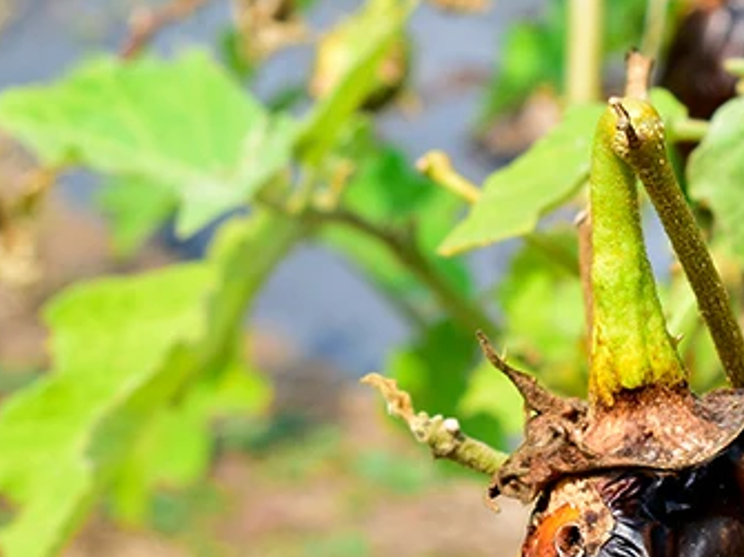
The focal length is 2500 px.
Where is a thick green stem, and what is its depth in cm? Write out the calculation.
Location: (622, 282)
Edges: (605, 112), (634, 389)
Size in the image = sqrt((634 - 605)^2 + (389 - 112)^2) = 279 px
Physical size ≈ 4.5 cm
Distance = focal length * physical size / size in the image = 2500 * 4.5 / 279 = 40.3 cm
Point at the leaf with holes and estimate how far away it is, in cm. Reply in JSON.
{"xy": [152, 129], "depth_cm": 62.0}
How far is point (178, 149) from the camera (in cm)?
61.2
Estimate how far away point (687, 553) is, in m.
0.406
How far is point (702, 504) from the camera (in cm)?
40.4
